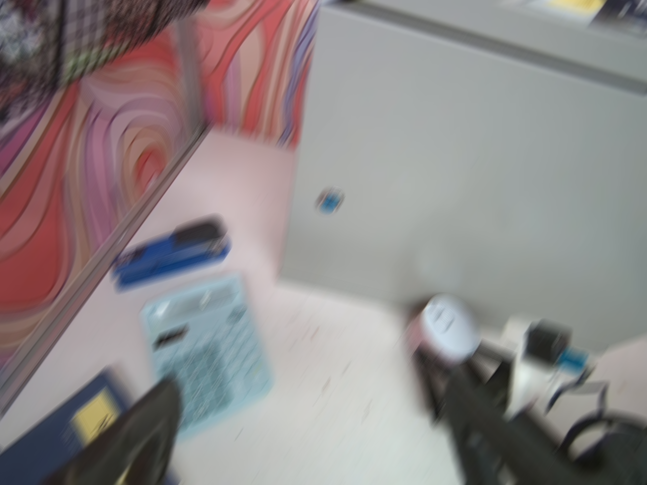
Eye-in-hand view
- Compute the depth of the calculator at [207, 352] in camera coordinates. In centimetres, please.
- Approximately 31.7 centimetres.
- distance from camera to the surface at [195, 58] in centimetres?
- Roughly 55.0 centimetres from the viewpoint.
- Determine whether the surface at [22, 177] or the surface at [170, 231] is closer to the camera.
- The surface at [22, 177], I think.
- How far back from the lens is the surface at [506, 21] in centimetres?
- Around 17.2 centimetres.
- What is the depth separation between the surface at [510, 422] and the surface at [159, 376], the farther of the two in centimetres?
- The gap is 22.1 centimetres.
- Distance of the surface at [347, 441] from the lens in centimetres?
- 31.7 centimetres from the camera.
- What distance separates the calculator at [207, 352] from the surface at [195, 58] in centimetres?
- Looks like 55.2 centimetres.
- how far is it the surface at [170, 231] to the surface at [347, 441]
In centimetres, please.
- The distance is about 37.9 centimetres.
